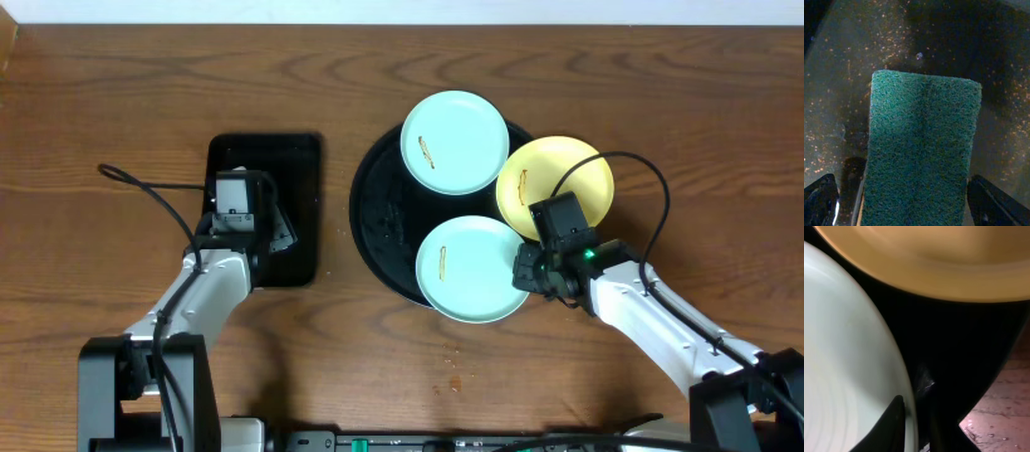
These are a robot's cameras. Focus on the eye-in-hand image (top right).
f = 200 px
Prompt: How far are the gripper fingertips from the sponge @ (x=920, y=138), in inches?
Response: 1.0in

